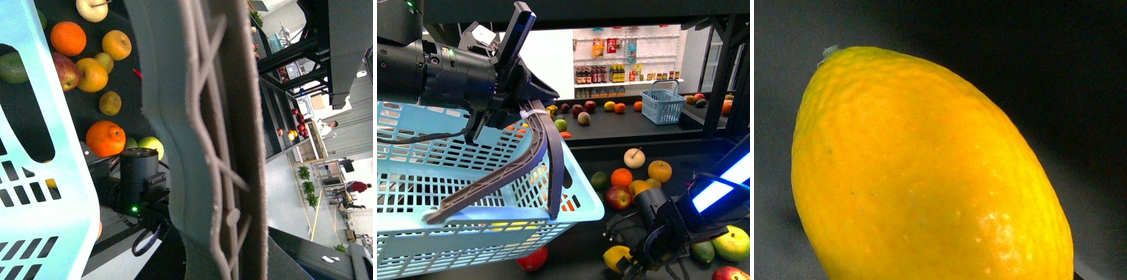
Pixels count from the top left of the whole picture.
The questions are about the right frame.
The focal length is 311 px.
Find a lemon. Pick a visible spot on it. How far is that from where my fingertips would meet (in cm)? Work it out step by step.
Where the fingertips would meet: pixel (950, 247), depth ~ 10.0 cm
Lemon: pixel (934, 212), depth ~ 5.6 cm
Forward = object depth - fingertip depth = 5.6 - 10.0 = -4.4 cm
Right of the fingertips ~ -0.6 cm
Down from the fingertips ~ -1.6 cm
Total distance = sqrt(forward**2 + right**2 + down**2) = sqrt((-4.4)**2 + (-0.6)**2 + (-1.6)**2) = 4.7 cm
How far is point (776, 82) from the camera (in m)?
0.121
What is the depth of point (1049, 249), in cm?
6.2
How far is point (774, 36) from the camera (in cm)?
11.9
